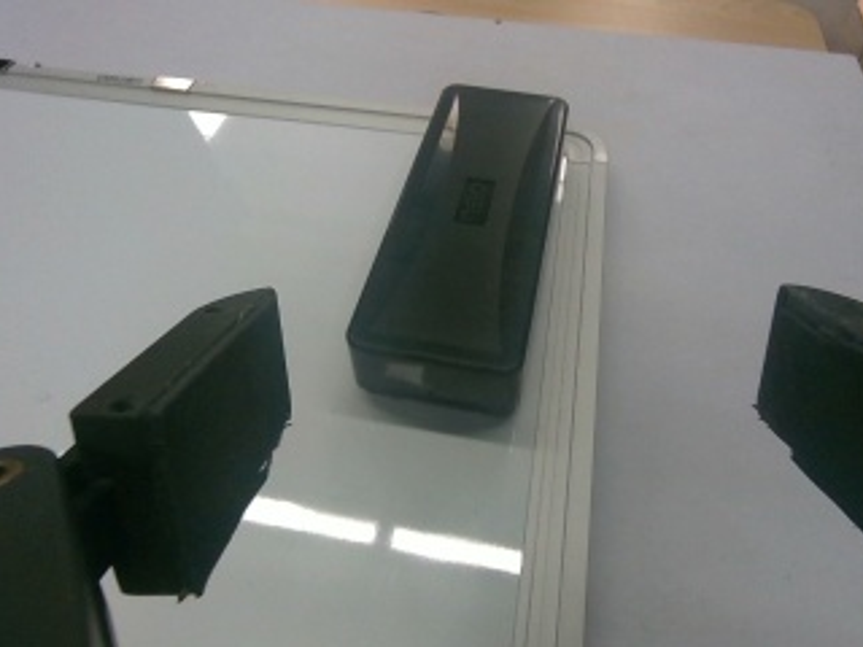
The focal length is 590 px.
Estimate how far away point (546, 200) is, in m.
0.195
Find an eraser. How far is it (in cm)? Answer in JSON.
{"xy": [465, 243], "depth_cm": 18.1}
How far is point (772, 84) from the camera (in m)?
0.303
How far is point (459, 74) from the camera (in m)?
0.303
